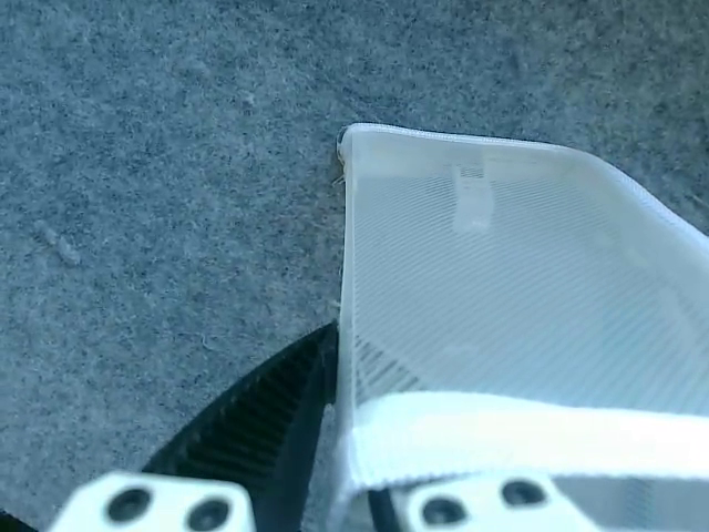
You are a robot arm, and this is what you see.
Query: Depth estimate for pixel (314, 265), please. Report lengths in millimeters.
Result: 277 millimetres.
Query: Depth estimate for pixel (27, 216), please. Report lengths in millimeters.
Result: 265 millimetres.
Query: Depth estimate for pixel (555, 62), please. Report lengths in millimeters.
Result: 280 millimetres.
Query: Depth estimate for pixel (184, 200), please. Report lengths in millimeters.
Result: 268 millimetres.
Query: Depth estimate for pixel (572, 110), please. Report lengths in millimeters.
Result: 283 millimetres.
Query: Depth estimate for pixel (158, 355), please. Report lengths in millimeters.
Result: 276 millimetres.
